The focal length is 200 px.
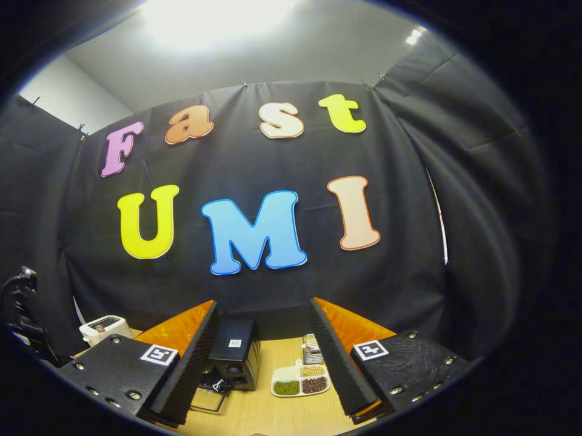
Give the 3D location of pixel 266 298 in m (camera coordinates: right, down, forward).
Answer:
(-0.082, 0.339, 0.669)

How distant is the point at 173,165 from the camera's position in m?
0.704

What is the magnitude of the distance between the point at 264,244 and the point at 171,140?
677mm

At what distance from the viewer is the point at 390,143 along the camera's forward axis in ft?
2.719

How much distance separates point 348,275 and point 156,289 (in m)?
0.775

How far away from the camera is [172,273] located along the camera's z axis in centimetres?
63.3

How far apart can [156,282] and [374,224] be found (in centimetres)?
93.0

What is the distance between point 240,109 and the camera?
788 mm

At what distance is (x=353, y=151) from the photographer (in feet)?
2.650

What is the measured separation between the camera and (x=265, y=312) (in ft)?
2.158

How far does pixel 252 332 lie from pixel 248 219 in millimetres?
444

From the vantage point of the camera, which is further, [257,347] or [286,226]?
[286,226]

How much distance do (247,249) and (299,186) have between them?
33.8 cm

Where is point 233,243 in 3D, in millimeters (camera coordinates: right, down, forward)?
(-207, 107, 689)

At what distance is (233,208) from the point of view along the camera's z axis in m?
0.707

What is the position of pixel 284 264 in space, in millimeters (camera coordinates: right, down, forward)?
(-22, 194, 699)

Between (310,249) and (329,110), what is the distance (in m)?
0.748

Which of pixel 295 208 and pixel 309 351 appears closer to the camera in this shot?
pixel 309 351

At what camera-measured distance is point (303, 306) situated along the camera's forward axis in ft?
2.231

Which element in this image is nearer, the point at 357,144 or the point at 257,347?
the point at 257,347

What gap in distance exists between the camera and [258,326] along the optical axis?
0.644m
